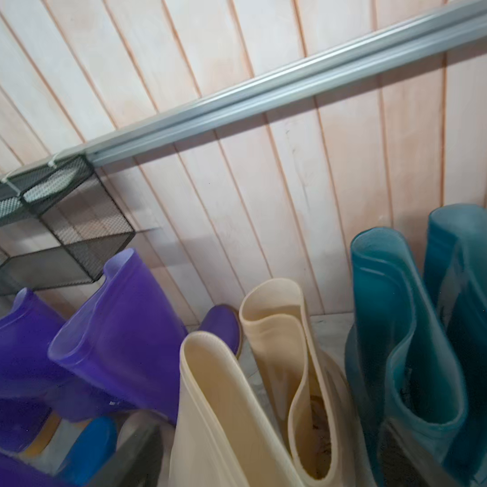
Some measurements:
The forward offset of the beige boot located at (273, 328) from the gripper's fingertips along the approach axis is 14.3 centimetres.
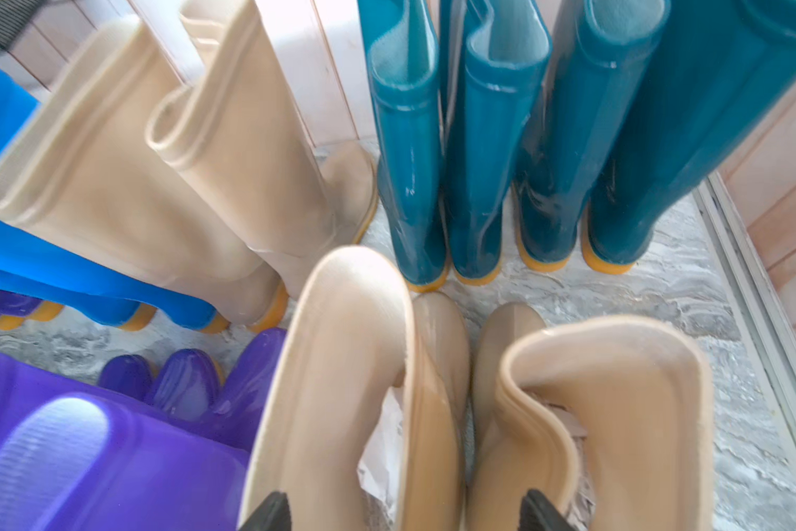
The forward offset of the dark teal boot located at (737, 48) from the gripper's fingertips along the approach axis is 15.6 centimetres.
